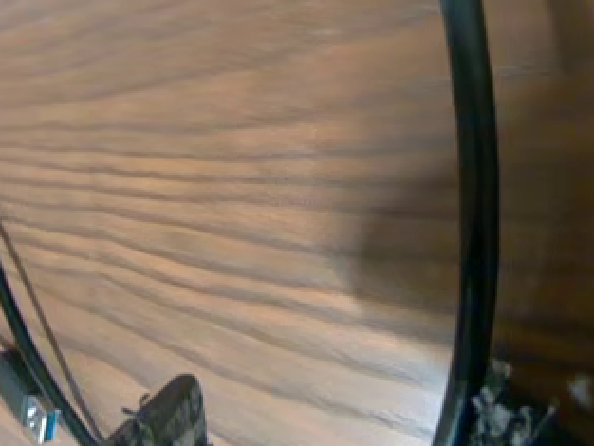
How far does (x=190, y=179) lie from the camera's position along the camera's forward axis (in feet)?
0.439

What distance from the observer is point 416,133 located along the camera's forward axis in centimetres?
9.1

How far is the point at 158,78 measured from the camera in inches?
5.33

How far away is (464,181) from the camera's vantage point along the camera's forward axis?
86 mm

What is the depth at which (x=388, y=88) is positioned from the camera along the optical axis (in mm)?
93

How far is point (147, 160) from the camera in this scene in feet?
0.475

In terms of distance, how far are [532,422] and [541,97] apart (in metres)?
0.041

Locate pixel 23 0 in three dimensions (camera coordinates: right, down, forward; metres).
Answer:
(-0.077, -0.063, 0.174)

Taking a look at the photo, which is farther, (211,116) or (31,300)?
(31,300)

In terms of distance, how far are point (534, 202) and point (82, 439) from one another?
6.70 inches

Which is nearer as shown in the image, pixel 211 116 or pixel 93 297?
pixel 211 116

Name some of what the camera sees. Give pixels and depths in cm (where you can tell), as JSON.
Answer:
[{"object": "black cable", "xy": [469, 148]}, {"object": "larger plug", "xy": [31, 416], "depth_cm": 22.8}]

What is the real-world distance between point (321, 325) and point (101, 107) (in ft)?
0.270

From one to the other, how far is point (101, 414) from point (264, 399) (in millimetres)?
81

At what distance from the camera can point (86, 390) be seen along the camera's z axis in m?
0.194

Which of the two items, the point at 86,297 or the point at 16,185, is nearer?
the point at 86,297

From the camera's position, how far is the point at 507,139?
0.265 ft

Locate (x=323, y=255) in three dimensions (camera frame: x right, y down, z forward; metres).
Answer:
(0.005, 0.006, 0.110)
